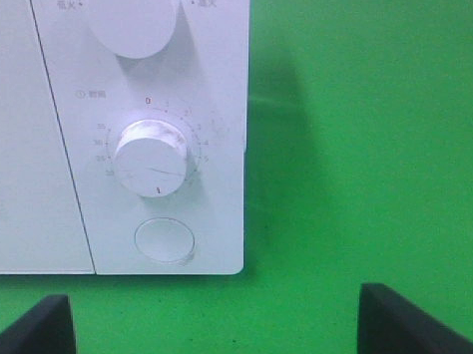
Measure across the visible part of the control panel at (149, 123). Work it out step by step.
True span ≈ 9.3 cm
Opposite edges: (60, 123), (245, 123)
Apparent span = 245 - 60 = 185 px
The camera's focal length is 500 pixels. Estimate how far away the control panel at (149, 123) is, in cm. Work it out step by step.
Distance from the camera = focal length · true span / apparent span = 500 · 9.3 / 185 = 25.1 cm
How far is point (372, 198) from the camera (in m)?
0.396
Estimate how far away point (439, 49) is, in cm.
64.0
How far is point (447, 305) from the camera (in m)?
0.309
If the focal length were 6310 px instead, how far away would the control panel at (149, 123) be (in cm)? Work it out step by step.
Distance from the camera = focal length · true span / apparent span = 6310 · 9.3 / 185 = 317.2 cm
